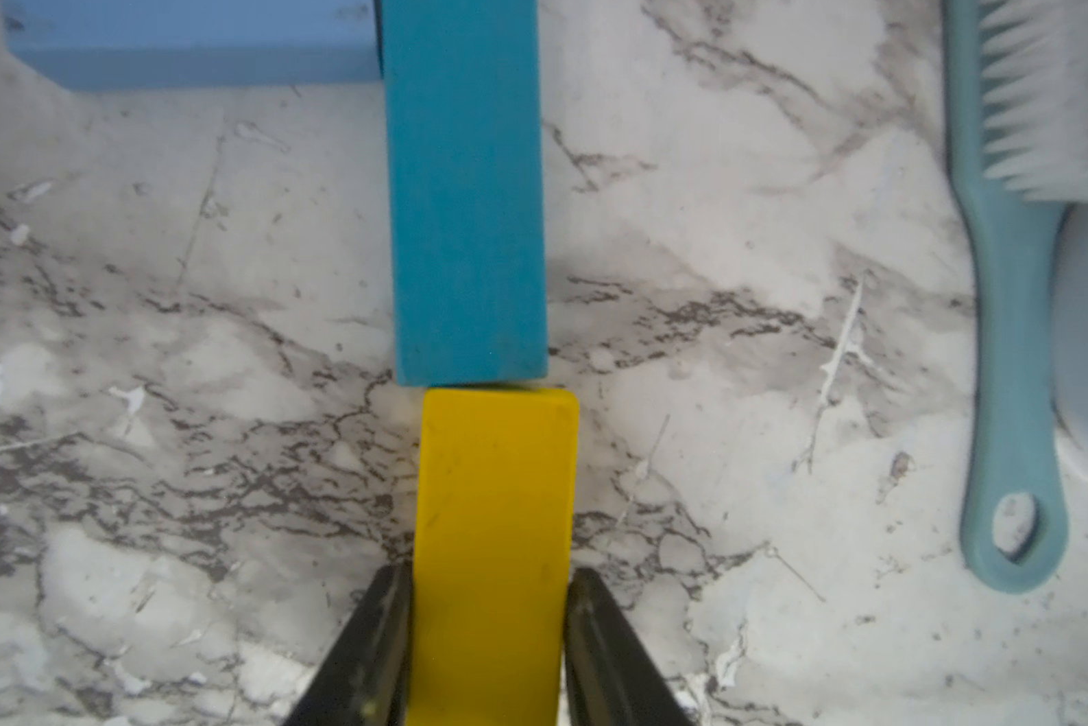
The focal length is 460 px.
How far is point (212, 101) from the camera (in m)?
0.093
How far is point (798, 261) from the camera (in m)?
0.114
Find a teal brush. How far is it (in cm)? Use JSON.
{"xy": [1025, 62], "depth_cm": 10.8}
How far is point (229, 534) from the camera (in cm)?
9.7
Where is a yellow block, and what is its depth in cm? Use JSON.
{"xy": [496, 437], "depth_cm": 8.1}
